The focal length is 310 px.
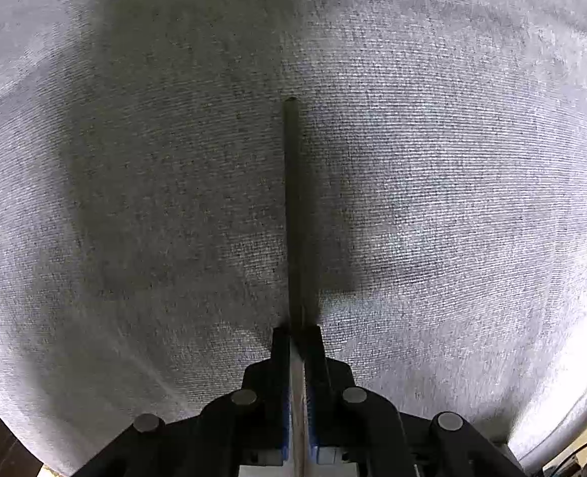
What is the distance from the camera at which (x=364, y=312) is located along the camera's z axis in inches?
4.44

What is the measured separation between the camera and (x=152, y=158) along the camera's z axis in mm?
93

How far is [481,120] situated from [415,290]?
0.070m

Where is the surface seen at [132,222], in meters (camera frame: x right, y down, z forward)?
(-0.056, -0.006, 0.098)

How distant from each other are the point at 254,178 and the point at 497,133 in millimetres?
92

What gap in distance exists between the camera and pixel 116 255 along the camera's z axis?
0.334 ft

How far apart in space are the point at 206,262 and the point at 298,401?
0.068 metres

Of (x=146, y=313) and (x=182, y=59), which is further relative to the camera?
(x=146, y=313)

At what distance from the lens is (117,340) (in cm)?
11.3

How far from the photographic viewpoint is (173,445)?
0.062 m

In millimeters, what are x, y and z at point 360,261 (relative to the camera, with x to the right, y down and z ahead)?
(23, 8, 106)

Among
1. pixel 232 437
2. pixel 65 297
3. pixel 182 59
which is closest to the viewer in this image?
pixel 232 437

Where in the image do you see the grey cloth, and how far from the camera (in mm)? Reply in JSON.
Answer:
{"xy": [89, 161], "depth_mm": 91}

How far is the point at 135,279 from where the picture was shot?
0.344 feet

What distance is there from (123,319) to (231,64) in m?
0.104

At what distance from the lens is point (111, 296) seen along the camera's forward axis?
107 millimetres

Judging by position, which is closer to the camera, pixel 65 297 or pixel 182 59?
pixel 182 59

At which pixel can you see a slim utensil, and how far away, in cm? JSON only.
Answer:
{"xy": [292, 212], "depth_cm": 10.1}

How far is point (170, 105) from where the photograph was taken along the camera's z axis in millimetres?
88
